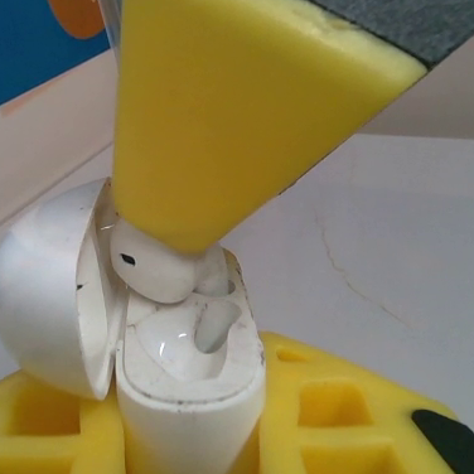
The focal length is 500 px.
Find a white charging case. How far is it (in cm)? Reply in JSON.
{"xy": [192, 405], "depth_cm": 5.8}
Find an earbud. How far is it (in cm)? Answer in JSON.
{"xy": [154, 264], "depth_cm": 7.2}
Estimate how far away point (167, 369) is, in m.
0.064
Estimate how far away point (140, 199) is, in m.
0.067
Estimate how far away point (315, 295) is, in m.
0.416
